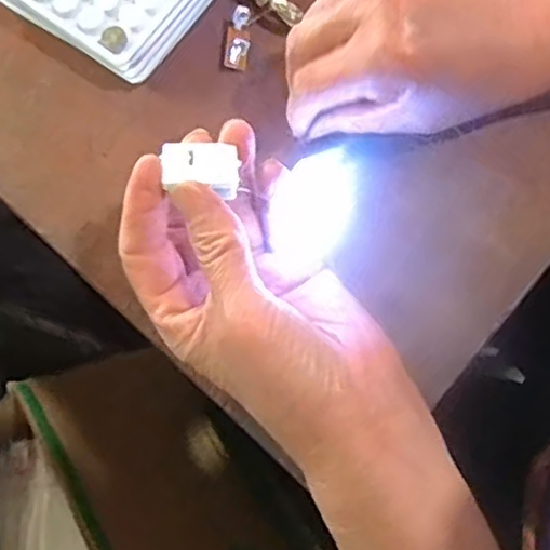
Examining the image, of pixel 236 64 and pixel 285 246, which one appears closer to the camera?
pixel 285 246

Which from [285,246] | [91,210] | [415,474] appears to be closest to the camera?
[415,474]

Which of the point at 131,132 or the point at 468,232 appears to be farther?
the point at 131,132

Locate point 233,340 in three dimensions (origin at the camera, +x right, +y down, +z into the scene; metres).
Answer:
(-0.014, 0.023, 0.252)

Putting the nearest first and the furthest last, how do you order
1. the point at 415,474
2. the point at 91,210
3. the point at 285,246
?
1. the point at 415,474
2. the point at 285,246
3. the point at 91,210

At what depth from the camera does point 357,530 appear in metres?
0.258

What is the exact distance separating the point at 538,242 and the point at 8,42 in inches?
11.35

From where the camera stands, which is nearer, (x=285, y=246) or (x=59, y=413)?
(x=285, y=246)

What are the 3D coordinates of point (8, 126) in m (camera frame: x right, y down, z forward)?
(-0.132, -0.075, 0.364)

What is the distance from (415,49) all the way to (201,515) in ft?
1.408

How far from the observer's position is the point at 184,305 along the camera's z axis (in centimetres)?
27.6

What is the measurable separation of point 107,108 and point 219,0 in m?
0.081

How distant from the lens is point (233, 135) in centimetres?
26.2

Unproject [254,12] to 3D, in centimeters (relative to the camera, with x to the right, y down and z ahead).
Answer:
(-1.0, -13.6, 35.6)

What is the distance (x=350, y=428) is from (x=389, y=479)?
24 mm

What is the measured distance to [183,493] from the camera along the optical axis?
0.573 meters

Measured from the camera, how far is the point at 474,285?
0.305 meters

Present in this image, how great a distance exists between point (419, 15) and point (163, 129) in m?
0.145

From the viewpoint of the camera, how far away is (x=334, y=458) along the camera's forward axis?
0.829 feet

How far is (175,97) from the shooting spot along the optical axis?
353 millimetres

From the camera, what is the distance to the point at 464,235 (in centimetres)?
30.5

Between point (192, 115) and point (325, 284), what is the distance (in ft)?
0.388

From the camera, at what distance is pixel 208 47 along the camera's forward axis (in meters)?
0.358
